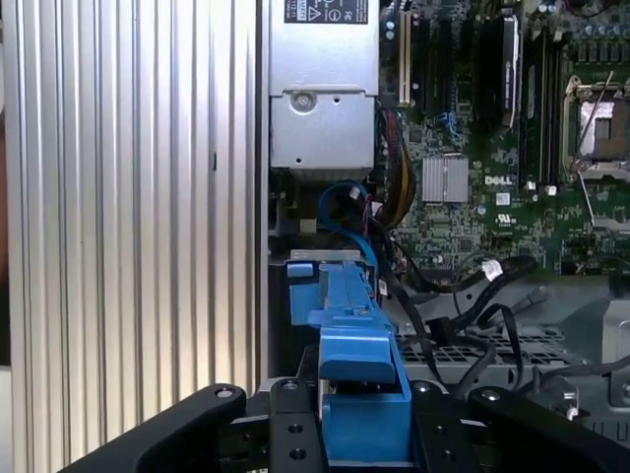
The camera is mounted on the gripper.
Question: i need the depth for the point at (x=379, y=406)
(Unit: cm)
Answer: 10.2

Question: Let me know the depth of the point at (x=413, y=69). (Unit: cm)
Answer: 36.7

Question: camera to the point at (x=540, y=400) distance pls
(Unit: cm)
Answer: 27.4

